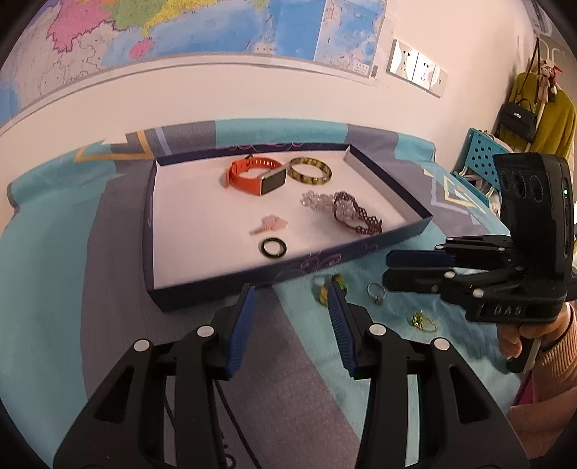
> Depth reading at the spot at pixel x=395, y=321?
roughly 16.1cm
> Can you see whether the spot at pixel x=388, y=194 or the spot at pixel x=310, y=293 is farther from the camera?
the spot at pixel x=388, y=194
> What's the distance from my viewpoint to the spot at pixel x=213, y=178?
roughly 25.3cm
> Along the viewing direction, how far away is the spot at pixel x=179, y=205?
roughly 21.3cm
